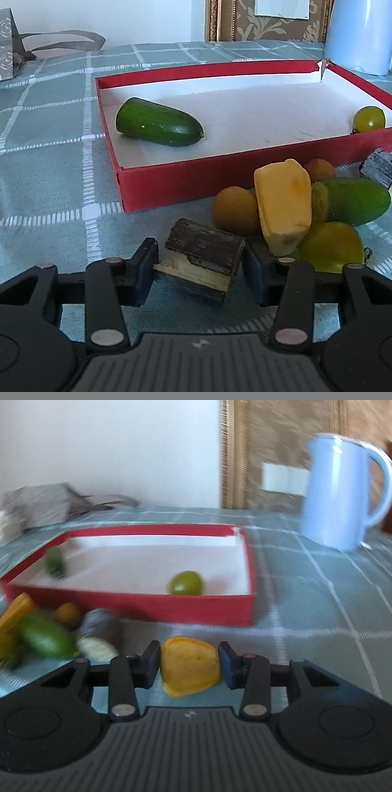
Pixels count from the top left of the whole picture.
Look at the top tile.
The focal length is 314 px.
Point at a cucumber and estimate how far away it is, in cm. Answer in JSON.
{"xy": [159, 123], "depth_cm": 24.5}
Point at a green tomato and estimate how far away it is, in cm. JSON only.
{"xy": [369, 119], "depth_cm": 27.4}
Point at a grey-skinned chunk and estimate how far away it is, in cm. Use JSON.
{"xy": [385, 171], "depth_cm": 19.8}
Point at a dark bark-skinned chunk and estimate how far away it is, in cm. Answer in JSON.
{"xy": [203, 260], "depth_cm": 12.7}
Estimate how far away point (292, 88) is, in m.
0.390
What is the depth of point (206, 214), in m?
0.198
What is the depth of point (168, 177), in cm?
19.1
